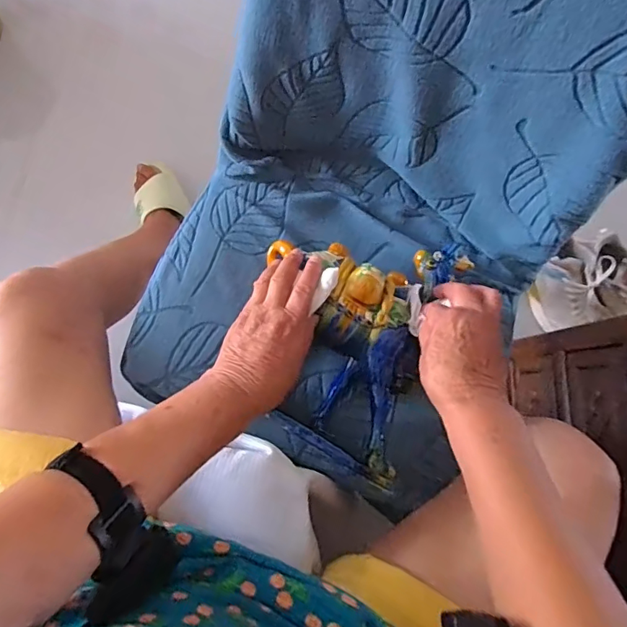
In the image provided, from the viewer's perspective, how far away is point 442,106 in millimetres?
455

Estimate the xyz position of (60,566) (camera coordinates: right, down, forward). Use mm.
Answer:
(-152, 148, 281)

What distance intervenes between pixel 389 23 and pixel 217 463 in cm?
42.3

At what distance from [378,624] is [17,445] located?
1.071 ft

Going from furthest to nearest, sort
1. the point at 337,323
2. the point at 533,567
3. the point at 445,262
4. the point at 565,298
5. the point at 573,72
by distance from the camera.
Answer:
the point at 565,298
the point at 445,262
the point at 337,323
the point at 573,72
the point at 533,567

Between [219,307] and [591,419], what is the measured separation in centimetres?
50.5

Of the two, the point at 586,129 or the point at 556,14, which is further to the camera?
the point at 586,129

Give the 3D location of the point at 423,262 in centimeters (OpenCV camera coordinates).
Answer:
(11.5, -6.0, 53.2)

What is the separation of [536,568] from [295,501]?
18.7 cm

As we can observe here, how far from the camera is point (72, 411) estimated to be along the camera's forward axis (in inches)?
18.41

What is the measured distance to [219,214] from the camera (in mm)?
556

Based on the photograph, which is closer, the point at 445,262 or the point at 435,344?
the point at 435,344

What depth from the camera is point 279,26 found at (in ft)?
1.312

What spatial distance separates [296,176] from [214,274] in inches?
6.19

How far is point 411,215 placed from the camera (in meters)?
0.585

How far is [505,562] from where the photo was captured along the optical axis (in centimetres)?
35.2

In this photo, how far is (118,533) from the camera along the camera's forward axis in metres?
0.320

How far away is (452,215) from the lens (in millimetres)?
576

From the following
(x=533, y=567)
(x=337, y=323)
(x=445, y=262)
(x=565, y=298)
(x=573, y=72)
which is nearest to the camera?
(x=533, y=567)

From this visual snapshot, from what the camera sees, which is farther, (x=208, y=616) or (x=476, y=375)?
(x=476, y=375)

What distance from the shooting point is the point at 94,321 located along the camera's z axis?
20.50 inches

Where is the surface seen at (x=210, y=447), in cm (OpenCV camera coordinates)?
(-8.6, 10.5, 39.1)

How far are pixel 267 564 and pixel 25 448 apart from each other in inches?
9.14
